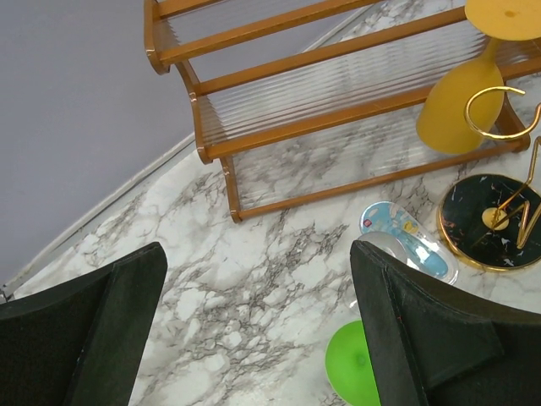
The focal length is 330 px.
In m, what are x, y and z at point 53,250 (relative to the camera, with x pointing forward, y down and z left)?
(0.649, 0.086, 0.436)

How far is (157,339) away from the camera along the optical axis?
0.535m

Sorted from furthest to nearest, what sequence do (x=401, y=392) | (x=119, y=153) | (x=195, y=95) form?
(x=119, y=153), (x=195, y=95), (x=401, y=392)

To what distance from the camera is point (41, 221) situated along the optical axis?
613 millimetres

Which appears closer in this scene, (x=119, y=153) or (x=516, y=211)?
(x=516, y=211)

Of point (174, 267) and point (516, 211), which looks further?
point (174, 267)

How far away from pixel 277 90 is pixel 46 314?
65.3cm

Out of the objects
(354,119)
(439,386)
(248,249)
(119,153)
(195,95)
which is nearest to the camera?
(439,386)

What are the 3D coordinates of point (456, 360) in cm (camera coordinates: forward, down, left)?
(6.6, 3.1, -3.7)

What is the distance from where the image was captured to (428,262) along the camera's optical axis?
492 mm

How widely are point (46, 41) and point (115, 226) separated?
0.328m

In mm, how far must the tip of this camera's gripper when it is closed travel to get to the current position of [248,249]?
423

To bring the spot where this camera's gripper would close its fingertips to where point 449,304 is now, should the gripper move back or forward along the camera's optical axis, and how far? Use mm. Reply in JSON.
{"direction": "back", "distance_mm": 73}

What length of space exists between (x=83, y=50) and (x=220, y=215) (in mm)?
325

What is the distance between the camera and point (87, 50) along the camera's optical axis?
0.470 meters

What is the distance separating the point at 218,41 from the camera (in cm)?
35.5

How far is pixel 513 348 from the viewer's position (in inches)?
1.99

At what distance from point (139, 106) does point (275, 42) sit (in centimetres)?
29.4

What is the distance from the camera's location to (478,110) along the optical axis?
35.5 cm

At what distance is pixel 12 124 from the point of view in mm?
474

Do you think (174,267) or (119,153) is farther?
(119,153)

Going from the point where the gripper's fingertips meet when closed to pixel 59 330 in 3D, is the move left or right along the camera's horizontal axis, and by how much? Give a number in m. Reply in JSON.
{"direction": "left", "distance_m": 0.041}

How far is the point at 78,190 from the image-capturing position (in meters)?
0.619

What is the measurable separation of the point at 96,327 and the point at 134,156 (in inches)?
24.22

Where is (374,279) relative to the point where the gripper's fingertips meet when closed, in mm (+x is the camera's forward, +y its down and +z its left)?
(-31, 7, -43)

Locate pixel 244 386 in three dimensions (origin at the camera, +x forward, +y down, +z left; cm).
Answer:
(48.3, 26.3, 4.2)

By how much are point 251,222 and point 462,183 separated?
0.351 meters
